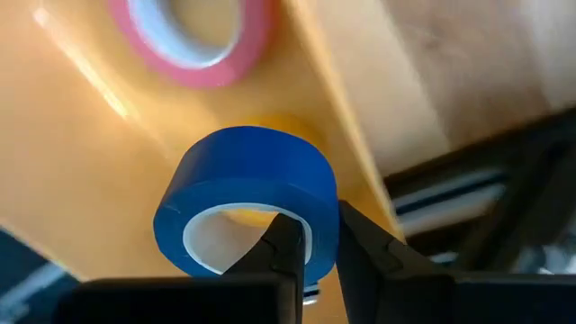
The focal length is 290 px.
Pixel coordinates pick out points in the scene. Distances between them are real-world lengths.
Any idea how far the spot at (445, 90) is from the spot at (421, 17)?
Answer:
~3.6 centimetres
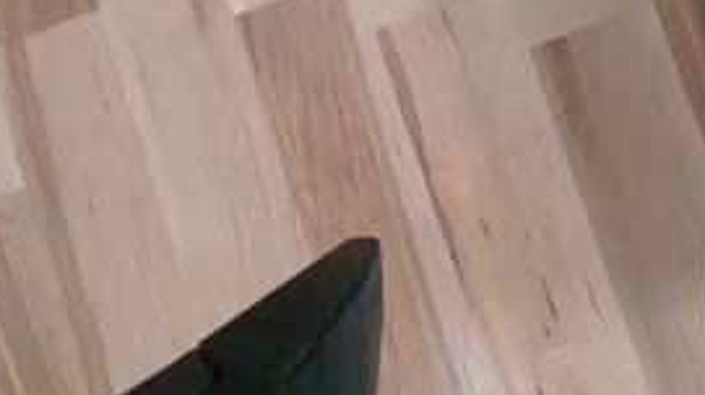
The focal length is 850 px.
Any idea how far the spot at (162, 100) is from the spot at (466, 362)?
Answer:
~13.5 centimetres
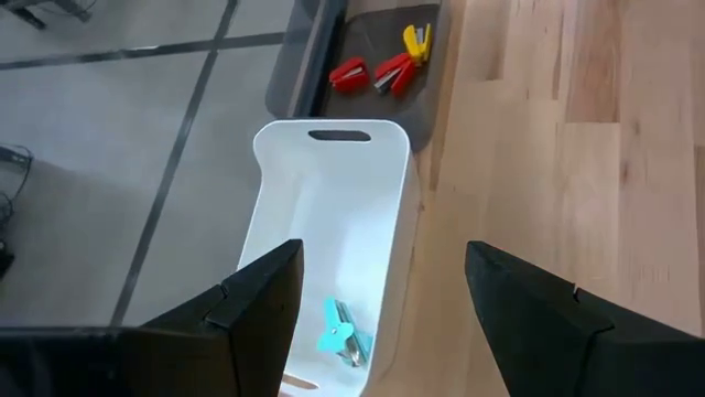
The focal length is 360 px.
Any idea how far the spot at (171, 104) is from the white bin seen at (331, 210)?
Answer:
~193.7 centimetres
